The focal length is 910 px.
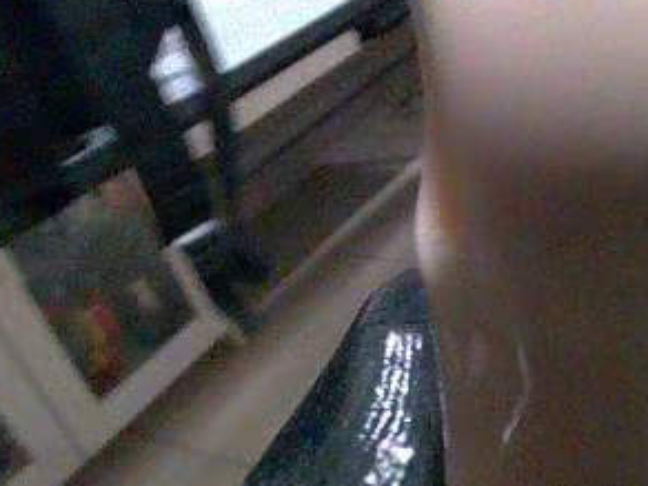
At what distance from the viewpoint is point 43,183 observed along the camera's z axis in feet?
1.851

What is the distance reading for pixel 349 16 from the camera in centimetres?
76.4

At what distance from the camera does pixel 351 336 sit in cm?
8.4

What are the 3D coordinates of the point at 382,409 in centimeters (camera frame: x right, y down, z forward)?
(0.4, 1.2, 6.4)

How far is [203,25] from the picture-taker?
68.4 cm

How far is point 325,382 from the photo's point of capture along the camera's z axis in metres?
0.075

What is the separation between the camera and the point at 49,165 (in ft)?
1.839

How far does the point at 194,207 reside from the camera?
1.934ft

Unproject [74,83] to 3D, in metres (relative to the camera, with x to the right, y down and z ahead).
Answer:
(-0.139, -0.091, 0.545)

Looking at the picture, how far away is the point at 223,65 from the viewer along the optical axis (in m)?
0.701

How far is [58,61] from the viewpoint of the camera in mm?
539
